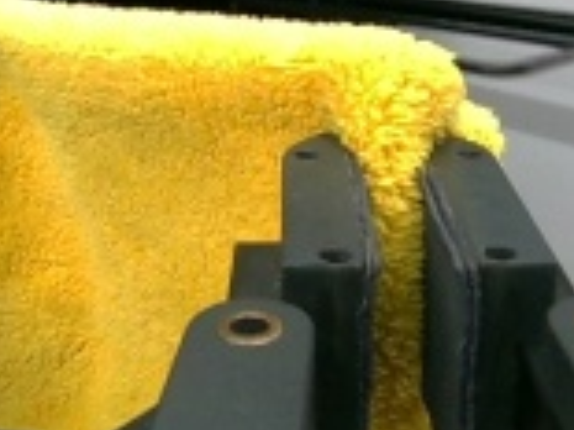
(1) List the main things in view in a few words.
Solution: Yellow towel, dark gripper fingers
(2) How far from the camera would you say the towel seen at (138, 205) is, in millimetres? Format: JSON
Solution: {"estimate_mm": 131}
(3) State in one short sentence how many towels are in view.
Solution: There is one towel.
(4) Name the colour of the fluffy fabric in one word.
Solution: Yellow
